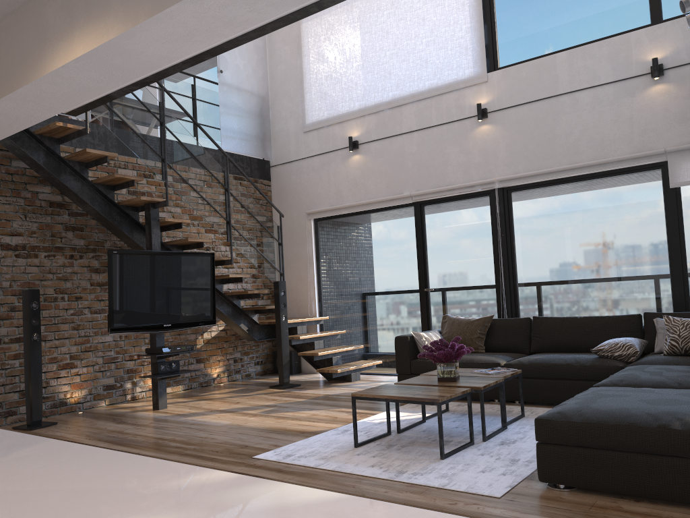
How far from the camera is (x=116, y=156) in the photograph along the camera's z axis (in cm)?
546

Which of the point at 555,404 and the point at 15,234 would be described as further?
the point at 15,234

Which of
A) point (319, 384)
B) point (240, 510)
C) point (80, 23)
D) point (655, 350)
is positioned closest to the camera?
point (240, 510)

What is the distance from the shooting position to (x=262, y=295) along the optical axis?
808 cm

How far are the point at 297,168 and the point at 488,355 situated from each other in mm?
3936

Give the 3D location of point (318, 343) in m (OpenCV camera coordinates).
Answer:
(-0.32, 0.92, 7.27)

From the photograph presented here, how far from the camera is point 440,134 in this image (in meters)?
6.79

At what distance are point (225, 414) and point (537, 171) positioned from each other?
3859mm

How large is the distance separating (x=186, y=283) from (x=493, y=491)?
12.9 feet

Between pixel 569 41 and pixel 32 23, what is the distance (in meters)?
4.92

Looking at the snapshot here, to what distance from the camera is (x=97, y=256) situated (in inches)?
244

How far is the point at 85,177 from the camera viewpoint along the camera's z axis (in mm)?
5590

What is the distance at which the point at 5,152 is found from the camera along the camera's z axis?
18.2 feet

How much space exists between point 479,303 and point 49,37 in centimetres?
488

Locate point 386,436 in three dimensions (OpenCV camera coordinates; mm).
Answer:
(284, 1156, 4101)

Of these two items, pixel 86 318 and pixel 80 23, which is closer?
pixel 80 23

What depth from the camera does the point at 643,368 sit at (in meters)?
4.03

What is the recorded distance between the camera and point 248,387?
6.92 m

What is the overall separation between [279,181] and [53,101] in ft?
15.9

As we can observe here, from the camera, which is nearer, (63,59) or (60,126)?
(63,59)

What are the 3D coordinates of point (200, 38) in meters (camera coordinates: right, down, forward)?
(-0.68, -1.07, 2.79)

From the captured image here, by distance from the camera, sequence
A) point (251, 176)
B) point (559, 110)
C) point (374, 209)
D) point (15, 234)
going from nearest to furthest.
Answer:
point (15, 234), point (559, 110), point (374, 209), point (251, 176)

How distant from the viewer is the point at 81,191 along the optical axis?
563cm
